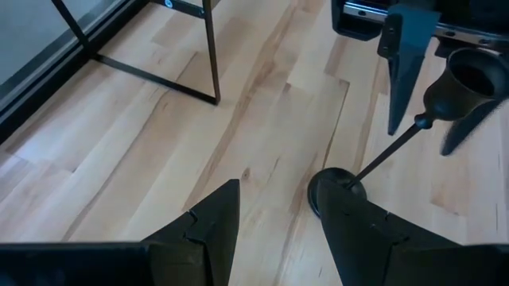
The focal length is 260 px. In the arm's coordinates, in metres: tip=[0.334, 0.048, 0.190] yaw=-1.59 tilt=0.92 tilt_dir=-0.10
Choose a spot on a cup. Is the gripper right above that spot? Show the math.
Cup: pixel (468, 78)
Going straight down, the gripper lands at: (249, 259)
Error right in the image ≈ 0.097 m
Error up in the image ≈ 0.056 m
Image right, in the arm's axes = (cos(yaw), sin(yaw)) = (cos(-1.59), sin(-1.59)) = (-0.019, -1.000)
Image up, in the arm's axes = (-sin(yaw), cos(yaw)) = (1.000, -0.019)
Move = error right × image right + error up × image up = 0.097 × (-0.019, -1.000) + 0.056 × (1.000, -0.019) = (0.054, -0.098) m
Target = tip + move = (0.334, 0.048) + (0.054, -0.098) = (0.388, -0.050) m
Length of the move = √(0.054² + (-0.098)²) = 0.112 m
Lined up (within 0.02 m)? 0.112 ≥ 0.02, so no
